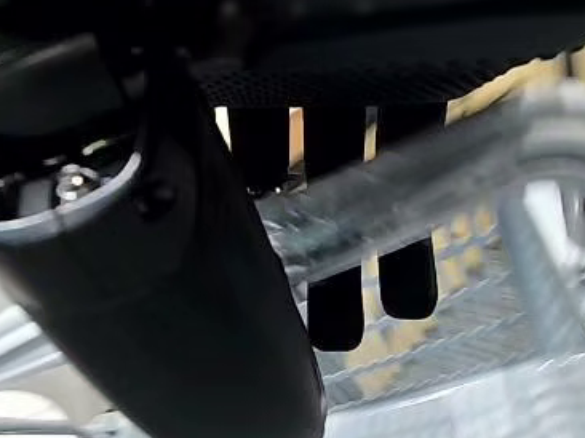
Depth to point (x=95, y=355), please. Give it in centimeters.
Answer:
Point (x=95, y=355) sits about 6.7 centimeters away.
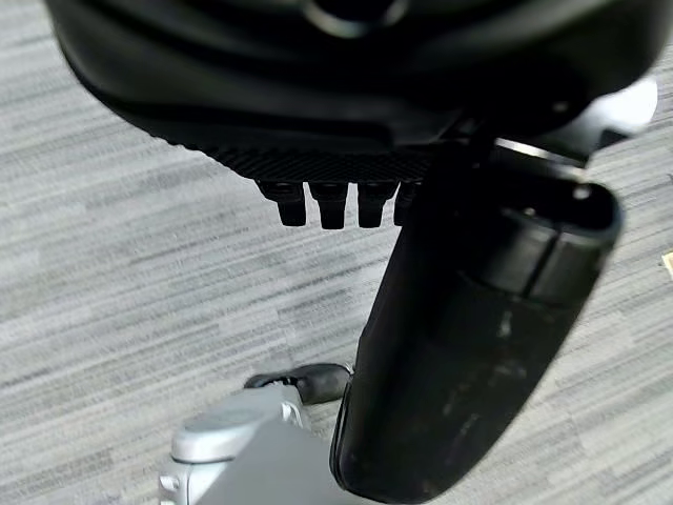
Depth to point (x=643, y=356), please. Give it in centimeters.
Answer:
Point (x=643, y=356) sits about 65.2 centimeters away.
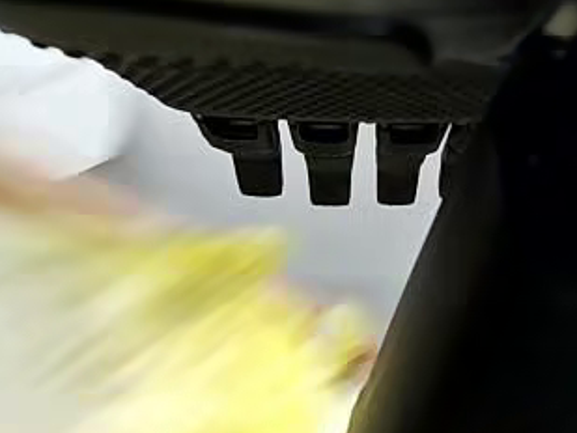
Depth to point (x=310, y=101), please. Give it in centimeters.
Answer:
Point (x=310, y=101) sits about 8.1 centimeters away.
